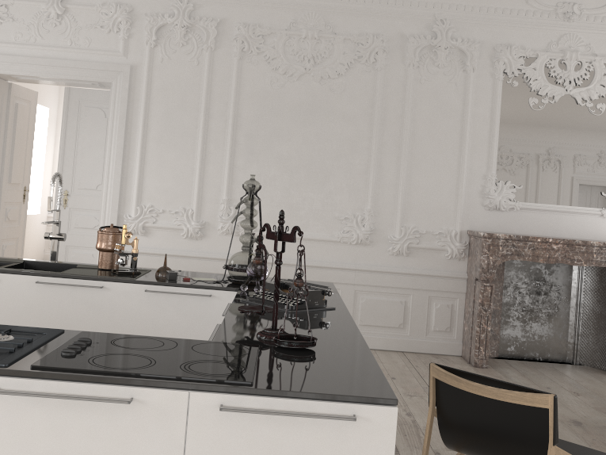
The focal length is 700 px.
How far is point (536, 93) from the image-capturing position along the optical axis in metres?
6.93

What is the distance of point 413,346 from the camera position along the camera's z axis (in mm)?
6974

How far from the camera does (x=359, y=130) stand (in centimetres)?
689

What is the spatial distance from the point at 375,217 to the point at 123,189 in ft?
8.20

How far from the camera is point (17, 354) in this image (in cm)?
209

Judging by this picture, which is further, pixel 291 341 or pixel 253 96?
pixel 253 96

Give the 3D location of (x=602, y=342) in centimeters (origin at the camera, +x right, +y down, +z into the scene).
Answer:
(290, 110, 691)

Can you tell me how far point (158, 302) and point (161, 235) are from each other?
9.79 ft

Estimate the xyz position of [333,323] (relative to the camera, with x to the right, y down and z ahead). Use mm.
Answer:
(132, 416, 3113)

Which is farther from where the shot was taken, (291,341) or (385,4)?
(385,4)

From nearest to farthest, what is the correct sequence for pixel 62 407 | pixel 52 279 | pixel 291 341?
pixel 62 407 → pixel 291 341 → pixel 52 279

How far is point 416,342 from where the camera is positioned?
6973mm

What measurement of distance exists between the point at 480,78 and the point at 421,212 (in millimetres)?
1449

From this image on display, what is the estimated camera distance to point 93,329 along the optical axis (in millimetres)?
3980

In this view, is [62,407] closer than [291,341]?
Yes

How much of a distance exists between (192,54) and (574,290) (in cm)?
449

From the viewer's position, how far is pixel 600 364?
6.93 m

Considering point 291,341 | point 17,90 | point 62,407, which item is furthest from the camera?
point 17,90

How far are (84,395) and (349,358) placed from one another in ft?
2.96

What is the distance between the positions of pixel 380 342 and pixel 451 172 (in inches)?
71.3

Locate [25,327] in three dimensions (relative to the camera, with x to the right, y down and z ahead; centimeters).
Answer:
(-97, 35, 247)

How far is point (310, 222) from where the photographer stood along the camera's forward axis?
6.92 metres

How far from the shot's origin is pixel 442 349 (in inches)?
275
